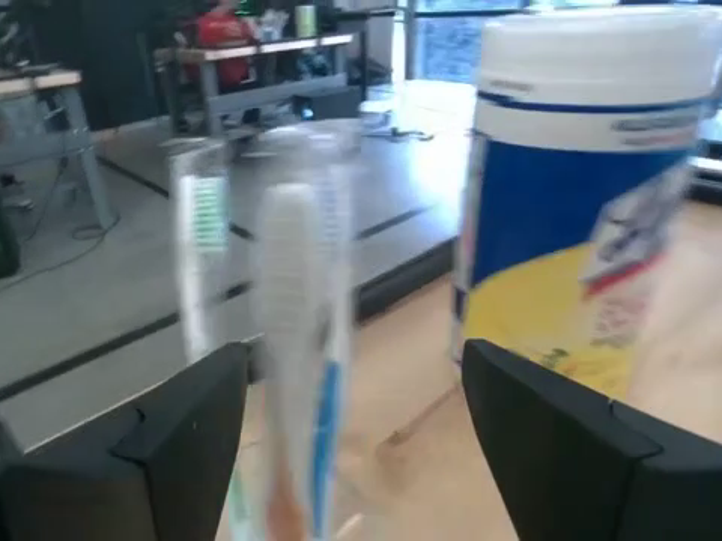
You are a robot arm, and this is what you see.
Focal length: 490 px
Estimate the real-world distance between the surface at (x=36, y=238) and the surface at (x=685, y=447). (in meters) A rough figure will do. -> approx. 3.37 m
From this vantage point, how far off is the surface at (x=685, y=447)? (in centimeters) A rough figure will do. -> approx. 6 cm
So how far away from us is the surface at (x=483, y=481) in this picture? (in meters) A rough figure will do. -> approx. 0.26 m
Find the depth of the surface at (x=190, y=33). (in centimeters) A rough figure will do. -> approx. 337 cm
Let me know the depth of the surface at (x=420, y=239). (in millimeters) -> approx. 2636 mm
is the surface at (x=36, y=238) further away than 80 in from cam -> yes
